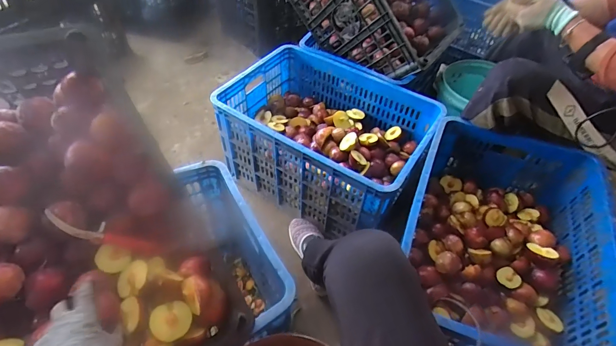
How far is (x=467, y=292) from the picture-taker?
752 millimetres

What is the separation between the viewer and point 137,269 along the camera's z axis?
0.514 m

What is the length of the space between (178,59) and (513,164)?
142.9cm

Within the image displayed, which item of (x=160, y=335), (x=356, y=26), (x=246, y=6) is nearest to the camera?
(x=160, y=335)

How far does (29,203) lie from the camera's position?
497 mm

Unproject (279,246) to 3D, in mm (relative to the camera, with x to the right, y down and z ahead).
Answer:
(-81, 211, 985)

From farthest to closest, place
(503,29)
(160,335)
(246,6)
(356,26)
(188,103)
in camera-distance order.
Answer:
(246,6) > (188,103) > (356,26) > (503,29) > (160,335)

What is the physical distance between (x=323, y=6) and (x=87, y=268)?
92.6 cm

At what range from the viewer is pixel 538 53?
1.016 metres

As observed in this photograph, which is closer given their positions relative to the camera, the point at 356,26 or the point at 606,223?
the point at 606,223

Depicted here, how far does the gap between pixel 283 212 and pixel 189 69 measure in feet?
3.014

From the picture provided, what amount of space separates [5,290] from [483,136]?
0.971 m

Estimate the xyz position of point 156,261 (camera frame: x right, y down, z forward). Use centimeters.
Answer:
(-23.2, 13.5, 52.5)

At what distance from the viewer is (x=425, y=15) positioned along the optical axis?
1077mm

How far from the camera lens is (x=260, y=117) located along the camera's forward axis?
1080 millimetres

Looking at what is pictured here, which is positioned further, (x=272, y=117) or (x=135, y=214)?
(x=272, y=117)

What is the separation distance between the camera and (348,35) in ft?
3.469

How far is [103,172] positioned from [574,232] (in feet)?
3.177

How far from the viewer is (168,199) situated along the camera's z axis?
1.652 ft

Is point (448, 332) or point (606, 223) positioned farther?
point (606, 223)

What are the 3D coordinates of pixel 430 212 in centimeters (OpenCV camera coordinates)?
(30.5, 9.7, 85.2)

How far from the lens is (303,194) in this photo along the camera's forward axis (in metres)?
0.944

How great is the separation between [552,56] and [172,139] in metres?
1.165
